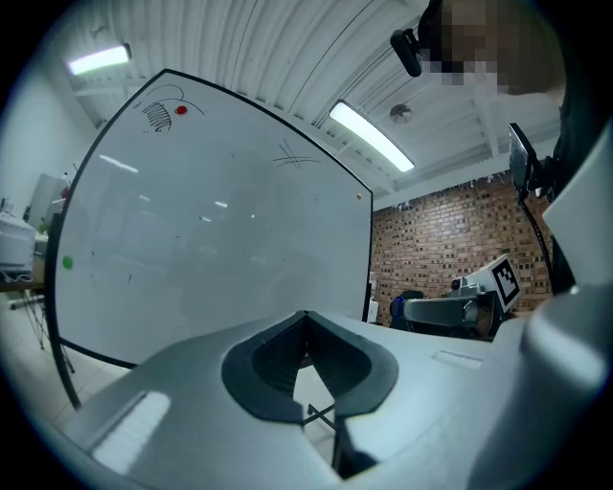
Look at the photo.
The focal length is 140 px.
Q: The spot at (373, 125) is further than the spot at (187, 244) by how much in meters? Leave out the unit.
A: 0.763
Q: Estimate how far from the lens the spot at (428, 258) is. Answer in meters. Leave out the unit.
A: 1.611
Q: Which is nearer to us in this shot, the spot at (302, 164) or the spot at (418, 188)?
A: spot at (302, 164)
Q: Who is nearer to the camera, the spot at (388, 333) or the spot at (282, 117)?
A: spot at (388, 333)
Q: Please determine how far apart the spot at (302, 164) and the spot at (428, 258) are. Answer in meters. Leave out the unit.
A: 2.047
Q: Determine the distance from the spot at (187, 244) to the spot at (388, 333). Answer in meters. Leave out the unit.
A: 0.398
